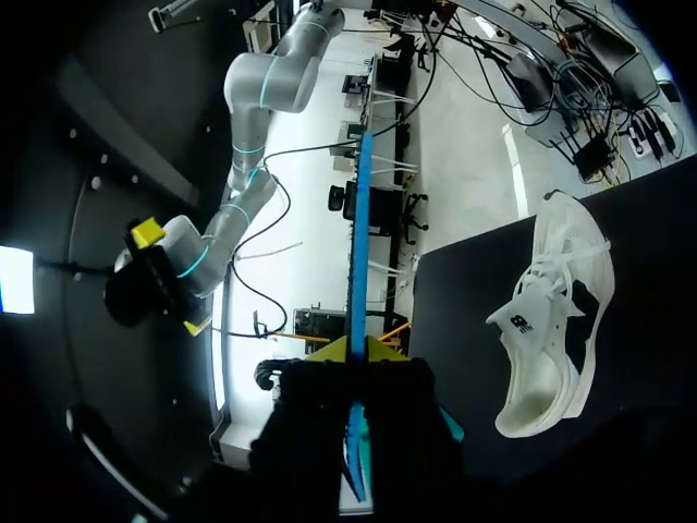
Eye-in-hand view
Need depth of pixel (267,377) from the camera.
Approx. 2.24 metres
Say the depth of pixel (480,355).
Approx. 0.36 metres
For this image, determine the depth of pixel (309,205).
Approx. 3.27 metres
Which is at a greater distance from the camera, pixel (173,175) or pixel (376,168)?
Pixel (376,168)
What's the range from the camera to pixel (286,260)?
Approx. 3.14 metres
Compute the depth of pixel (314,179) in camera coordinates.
Approx. 3.33 metres
